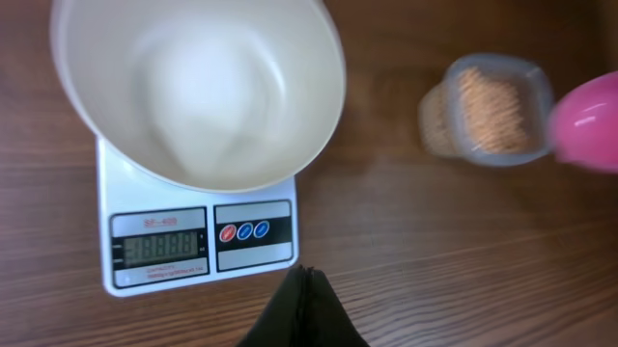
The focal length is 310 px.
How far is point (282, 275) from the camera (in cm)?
29.3
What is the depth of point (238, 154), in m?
0.247
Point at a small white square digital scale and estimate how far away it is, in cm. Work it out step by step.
Location: (185, 236)
Edges: (100, 218), (296, 210)
Span in pixels = sqrt((296 - 100)**2 + (218 - 210)**2) = 196 px
Real span ~ 15.1 cm
Distance = focal length * real span / span in pixels = 310 * 15.1 / 196 = 23.9 cm
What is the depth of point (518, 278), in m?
0.428
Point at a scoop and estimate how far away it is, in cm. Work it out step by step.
Location: (584, 115)
Edges: (583, 85), (583, 166)
Span in pixels = 166 - 85 = 81 px
Real span ~ 6.5 cm
Distance = focal length * real span / span in pixels = 310 * 6.5 / 81 = 24.9 cm
